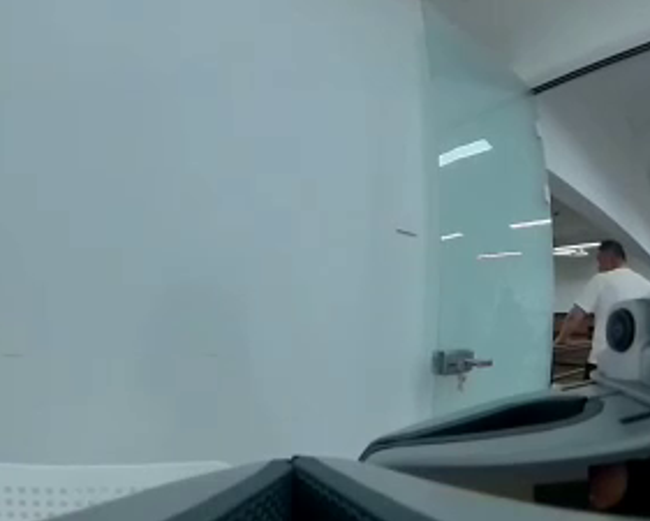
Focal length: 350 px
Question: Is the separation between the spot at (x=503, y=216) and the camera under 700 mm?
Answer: no

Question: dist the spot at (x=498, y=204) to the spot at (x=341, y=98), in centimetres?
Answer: 77.5

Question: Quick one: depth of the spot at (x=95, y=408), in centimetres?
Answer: 59.4

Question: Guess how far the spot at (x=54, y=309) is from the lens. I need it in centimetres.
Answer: 57.3

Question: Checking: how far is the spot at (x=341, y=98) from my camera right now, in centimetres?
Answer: 102.7

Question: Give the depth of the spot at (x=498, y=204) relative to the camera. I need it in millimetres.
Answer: 1355

